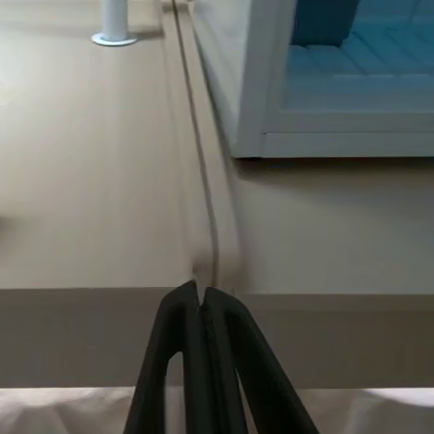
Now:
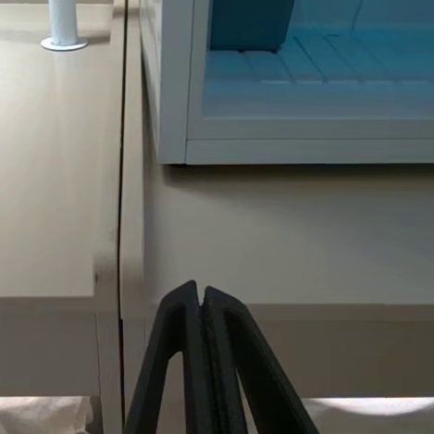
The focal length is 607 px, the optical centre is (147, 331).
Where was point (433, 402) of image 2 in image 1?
out of view
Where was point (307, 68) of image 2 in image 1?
[374, 63]
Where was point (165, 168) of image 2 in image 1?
[237, 162]
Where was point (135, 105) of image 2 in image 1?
[203, 99]
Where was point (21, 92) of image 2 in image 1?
[81, 87]
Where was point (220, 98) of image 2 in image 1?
[295, 92]
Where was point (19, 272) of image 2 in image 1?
[112, 263]
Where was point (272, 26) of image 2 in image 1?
[341, 21]
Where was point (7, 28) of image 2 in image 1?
[55, 24]
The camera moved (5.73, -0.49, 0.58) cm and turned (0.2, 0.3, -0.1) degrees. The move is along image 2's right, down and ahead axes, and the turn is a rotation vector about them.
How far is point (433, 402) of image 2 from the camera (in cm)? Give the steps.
In image 1: out of view, so can't triangulate
Depth ≈ 65.3 cm
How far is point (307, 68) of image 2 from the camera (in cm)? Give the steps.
In image 1: (374, 63)
Lens distortion: small
With the camera's turn undone = (374, 63) rotated by (-0.2, -0.3, 0.1) degrees = (371, 66)
Parallax in x = 371 - 307 = 64 px
Pixels from centre = 371 - 147 = 224 px
Depth = (focal length · move right - pixels from centre · move ahead) / parallax = (607 · 5.73 - 224 · 0.58) / 64 = (3478.11 - 129.92) / 64 = 3348.19 / 64 = 52.3 cm
